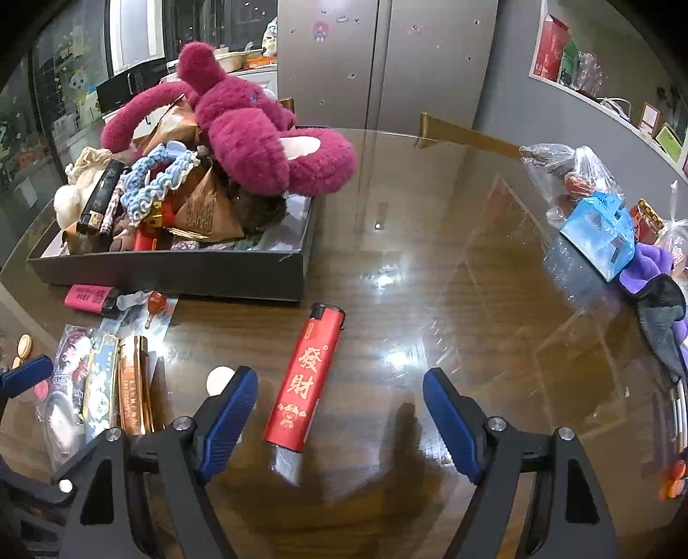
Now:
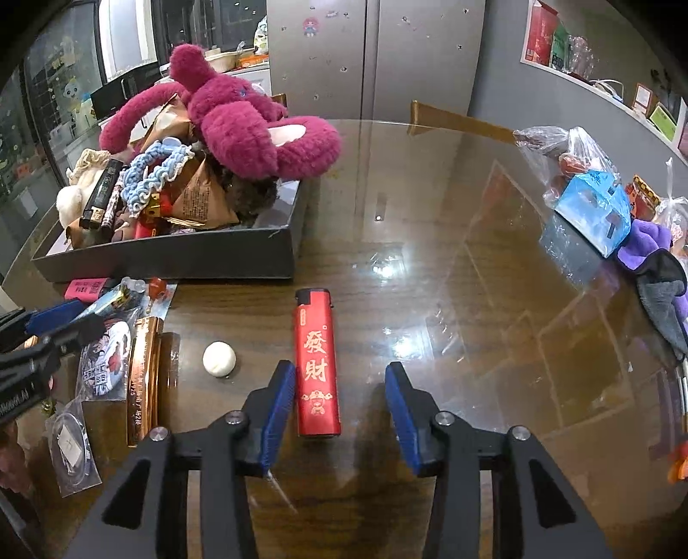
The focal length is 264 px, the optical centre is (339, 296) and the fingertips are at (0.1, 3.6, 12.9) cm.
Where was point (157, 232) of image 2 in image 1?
[158, 243]
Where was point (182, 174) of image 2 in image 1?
[186, 183]
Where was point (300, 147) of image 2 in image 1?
[314, 163]
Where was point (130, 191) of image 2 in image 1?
[131, 197]
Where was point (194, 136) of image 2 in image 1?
[200, 142]
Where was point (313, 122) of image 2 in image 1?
[328, 136]
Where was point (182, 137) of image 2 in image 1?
[187, 142]
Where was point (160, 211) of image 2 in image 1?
[162, 221]
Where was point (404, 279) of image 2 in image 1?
[403, 292]
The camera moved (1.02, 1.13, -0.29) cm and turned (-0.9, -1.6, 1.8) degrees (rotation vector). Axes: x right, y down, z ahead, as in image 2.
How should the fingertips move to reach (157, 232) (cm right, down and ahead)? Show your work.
In image 1: (158, 243)
Lens distortion: too large to triangulate
Depth by eye ≈ 16.0 cm
Right of the camera ≈ -13.6 cm
Down from the camera ≈ -4.8 cm
Offset = (right, down, depth) - fingertips = (-13.6, -4.8, 16.0) - (0.1, 3.6, 12.9) = (-13.7, -8.4, 3.1) cm
If I closed now, would that point be between the fingertips? no
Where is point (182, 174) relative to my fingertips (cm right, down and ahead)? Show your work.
In image 1: (186, 183)
Lens distortion: too large to triangulate
Depth by eye ≈ 15.1 cm
Right of the camera ≈ -11.3 cm
Down from the camera ≈ -8.8 cm
Offset = (right, down, depth) - fingertips = (-11.3, -8.8, 15.1) - (0.1, 3.6, 12.9) = (-11.4, -12.4, 2.2) cm
If I closed now, would that point be between the fingertips? no
